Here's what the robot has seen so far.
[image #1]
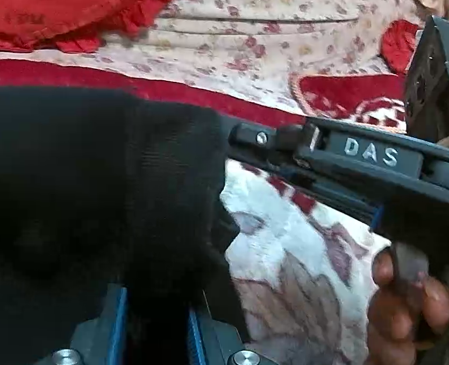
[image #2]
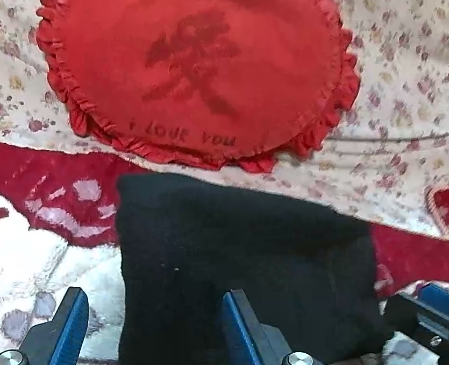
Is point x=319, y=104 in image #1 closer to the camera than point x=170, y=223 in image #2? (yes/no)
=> No.
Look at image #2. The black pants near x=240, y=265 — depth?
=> 21 cm.
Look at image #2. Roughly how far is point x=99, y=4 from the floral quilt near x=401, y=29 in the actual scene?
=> 53 cm.
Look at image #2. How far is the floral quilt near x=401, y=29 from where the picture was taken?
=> 53 cm.
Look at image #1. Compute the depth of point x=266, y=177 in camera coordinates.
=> 29 cm.
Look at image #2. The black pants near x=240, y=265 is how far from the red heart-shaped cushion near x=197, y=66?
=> 25 cm.
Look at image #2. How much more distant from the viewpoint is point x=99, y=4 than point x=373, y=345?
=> 10 cm.
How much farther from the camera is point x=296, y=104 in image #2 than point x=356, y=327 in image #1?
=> 17 cm.
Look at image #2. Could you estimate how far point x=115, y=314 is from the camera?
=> 21 cm.
